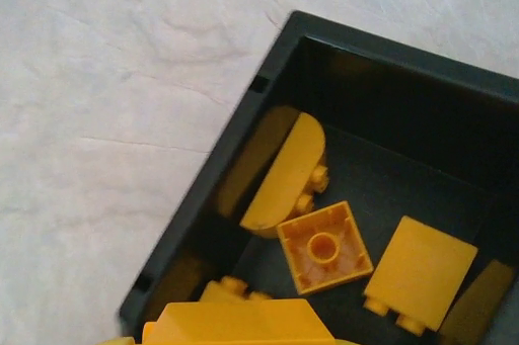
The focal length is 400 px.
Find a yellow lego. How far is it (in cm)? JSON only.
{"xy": [422, 270], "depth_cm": 16.6}
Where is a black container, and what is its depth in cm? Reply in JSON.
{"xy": [442, 142], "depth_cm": 17.5}
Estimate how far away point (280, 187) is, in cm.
18.9
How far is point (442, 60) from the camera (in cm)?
14.0
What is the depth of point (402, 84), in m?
0.152
